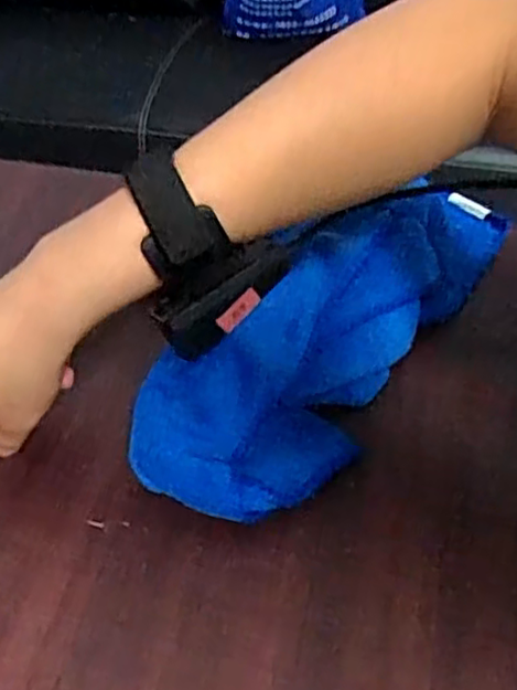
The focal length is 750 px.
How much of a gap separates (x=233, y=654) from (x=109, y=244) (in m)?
0.186

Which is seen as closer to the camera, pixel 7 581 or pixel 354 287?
pixel 7 581

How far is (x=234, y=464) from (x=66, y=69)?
1733 mm

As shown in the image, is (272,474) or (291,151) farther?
(272,474)

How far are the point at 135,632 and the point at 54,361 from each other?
0.417ft

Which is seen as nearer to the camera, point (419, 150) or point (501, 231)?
point (419, 150)

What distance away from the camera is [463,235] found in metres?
0.536

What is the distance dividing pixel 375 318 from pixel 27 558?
0.760 feet

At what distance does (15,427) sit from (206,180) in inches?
5.98

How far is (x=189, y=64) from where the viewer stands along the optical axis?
5.780 feet

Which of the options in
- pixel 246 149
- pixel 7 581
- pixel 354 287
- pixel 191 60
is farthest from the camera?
pixel 191 60

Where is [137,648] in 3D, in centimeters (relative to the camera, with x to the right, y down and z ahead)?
(-5.4, 13.4, 33.6)

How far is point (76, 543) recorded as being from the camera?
0.372m

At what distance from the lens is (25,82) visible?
75.45 inches

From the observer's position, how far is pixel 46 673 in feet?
1.077

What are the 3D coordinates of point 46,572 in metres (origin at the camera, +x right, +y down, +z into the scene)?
(-0.102, 0.109, 0.360)

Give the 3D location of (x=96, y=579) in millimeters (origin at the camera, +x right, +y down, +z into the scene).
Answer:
(-78, 111, 359)

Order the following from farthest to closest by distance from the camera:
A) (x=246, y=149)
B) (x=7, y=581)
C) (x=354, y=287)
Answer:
1. (x=354, y=287)
2. (x=7, y=581)
3. (x=246, y=149)

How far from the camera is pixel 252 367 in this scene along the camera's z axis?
0.411 m

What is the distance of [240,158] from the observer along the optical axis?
0.308m

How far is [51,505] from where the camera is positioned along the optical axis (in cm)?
38.6

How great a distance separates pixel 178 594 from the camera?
1.169 ft

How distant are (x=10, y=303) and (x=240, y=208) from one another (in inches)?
4.17
